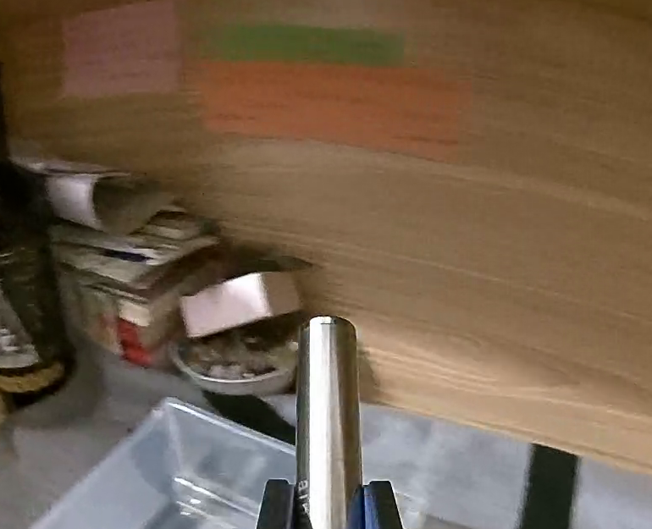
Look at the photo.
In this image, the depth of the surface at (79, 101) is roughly 47.4cm.
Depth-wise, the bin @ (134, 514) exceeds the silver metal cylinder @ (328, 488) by 16.9cm.
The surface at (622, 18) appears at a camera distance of 27.8cm.
